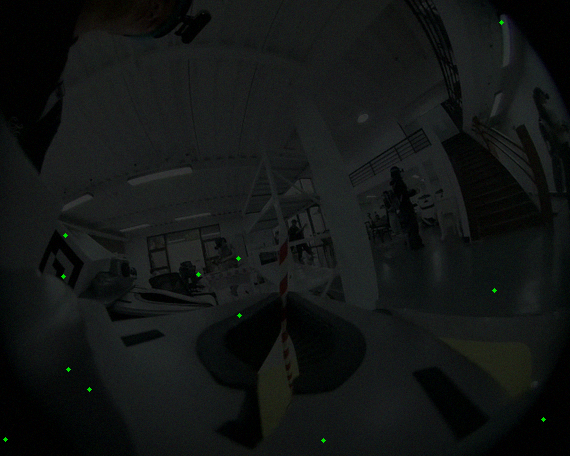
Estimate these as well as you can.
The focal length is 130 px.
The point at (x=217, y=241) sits 2.83 m from the camera.
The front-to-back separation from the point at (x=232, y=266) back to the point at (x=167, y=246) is 1.77 m.
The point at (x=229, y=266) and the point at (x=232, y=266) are 0.06 m apart.
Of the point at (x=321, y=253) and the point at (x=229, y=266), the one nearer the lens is the point at (x=229, y=266).
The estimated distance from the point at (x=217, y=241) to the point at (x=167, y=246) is 3.64 m.
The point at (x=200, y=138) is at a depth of 1.70 m.
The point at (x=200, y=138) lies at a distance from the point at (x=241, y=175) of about 1.55 m.
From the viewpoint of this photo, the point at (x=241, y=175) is 3.23 m away.
